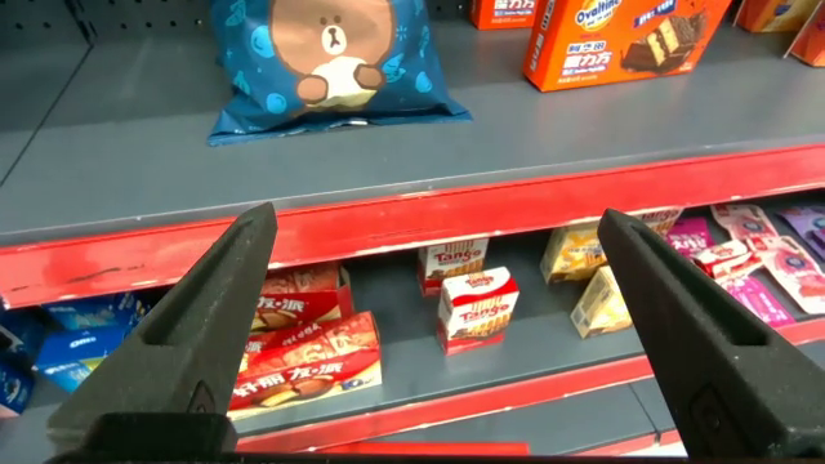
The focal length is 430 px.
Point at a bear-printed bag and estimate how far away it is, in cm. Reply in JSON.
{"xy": [328, 59], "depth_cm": 31.0}
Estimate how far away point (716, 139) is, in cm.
36.0
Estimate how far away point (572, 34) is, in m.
0.374
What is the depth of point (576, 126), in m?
0.373
